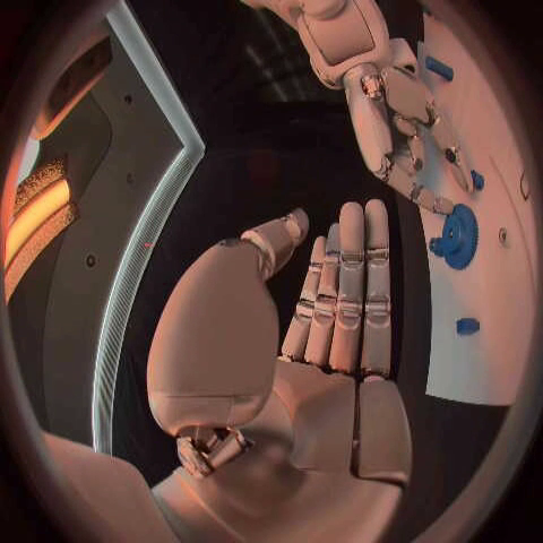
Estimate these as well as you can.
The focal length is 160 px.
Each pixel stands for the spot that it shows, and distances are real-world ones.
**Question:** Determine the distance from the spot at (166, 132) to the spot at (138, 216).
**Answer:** 81 cm.

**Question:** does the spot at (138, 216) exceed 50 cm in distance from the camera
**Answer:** Yes.

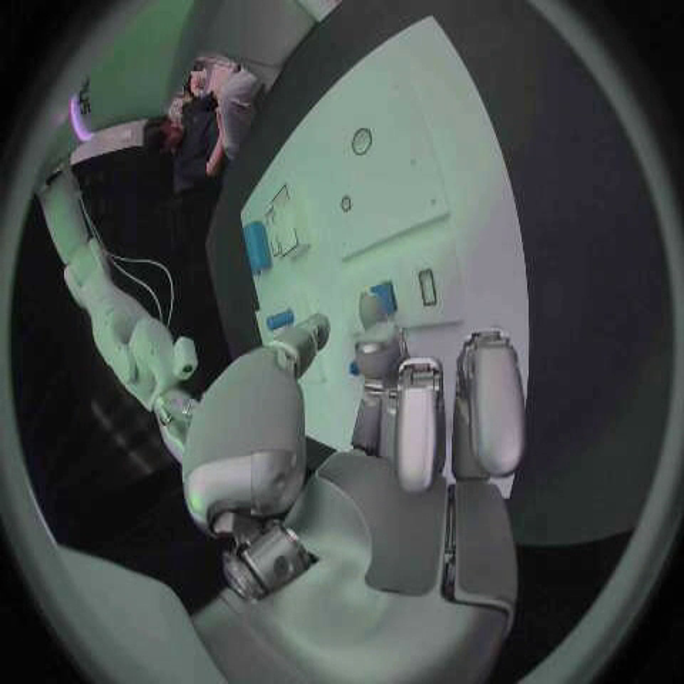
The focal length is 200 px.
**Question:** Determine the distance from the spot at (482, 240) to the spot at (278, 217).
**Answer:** 22 cm.

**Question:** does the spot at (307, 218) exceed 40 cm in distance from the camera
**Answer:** No.

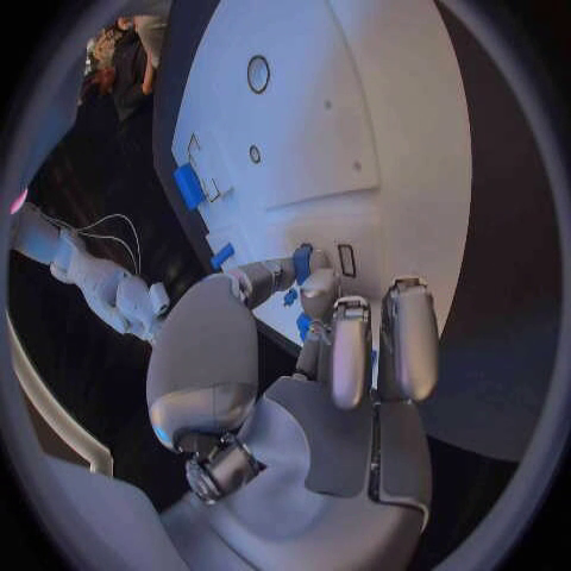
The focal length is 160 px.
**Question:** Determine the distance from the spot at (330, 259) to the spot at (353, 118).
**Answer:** 8 cm.

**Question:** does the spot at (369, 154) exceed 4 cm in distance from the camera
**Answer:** Yes.

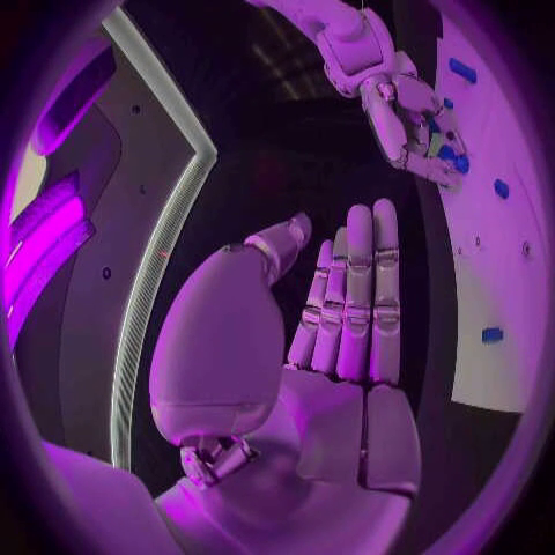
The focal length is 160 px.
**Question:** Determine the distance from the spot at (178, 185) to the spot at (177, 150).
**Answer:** 32 cm.

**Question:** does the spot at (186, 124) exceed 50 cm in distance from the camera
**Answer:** Yes.

